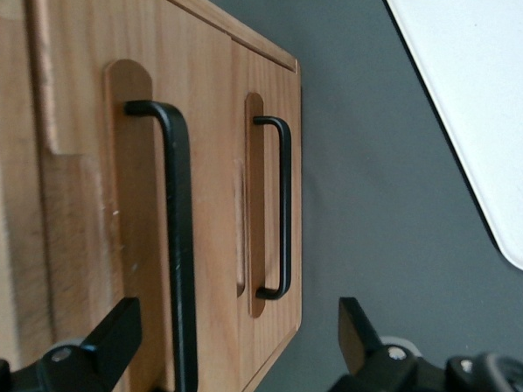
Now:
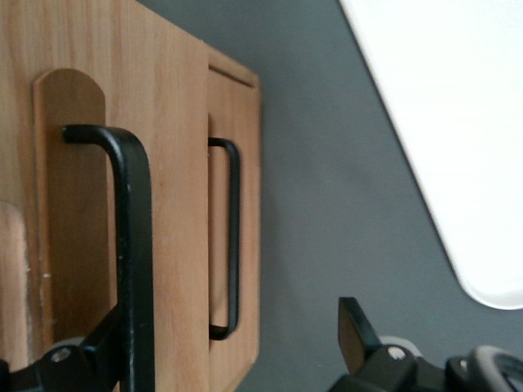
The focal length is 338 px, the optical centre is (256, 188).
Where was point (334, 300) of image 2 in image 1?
[375, 271]
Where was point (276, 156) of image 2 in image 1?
[317, 136]
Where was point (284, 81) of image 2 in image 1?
[324, 64]
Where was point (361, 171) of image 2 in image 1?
[401, 147]
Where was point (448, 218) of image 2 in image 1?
[488, 189]
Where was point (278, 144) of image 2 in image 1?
[319, 125]
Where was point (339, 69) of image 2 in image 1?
[378, 50]
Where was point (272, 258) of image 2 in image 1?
[314, 233]
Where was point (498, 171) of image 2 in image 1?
out of view
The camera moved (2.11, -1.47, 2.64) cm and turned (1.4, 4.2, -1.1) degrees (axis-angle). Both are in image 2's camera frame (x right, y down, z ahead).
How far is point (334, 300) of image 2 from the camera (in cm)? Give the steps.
Same point in image 1: (375, 271)
Lens distortion: small
Corrected for the turn = (375, 271) rotated by (-1.4, -4.2, 1.1) degrees = (347, 280)
Shift in y = 280 − 300 = -20 px
Pixels from centre = 280 − 188 = 92 px
Depth = (focal length × move down − pixels from centre × move ahead) ÷ shift = (338 × (-1.47) − 92 × 2.64) ÷ (-20) = (-496.86 − 242.88) ÷ (-20) = -739.74 ÷ (-20) = 37.0 cm
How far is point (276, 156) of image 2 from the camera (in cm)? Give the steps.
Same point in image 1: (317, 136)
Lens distortion: small
Corrected for the turn = (317, 136) rotated by (-1.4, -4.2, 1.1) degrees = (292, 146)
Shift in x = 292 − 276 = 16 px
Pixels from centre = 292 − 256 = 36 px
Depth = (focal length × move right − pixels from centre × move ahead) ÷ shift = (338 × 2.11 − 36 × 2.64) ÷ 16 = (713.18 − 95.04) ÷ 16 = 618.14 ÷ 16 = 38.6 cm
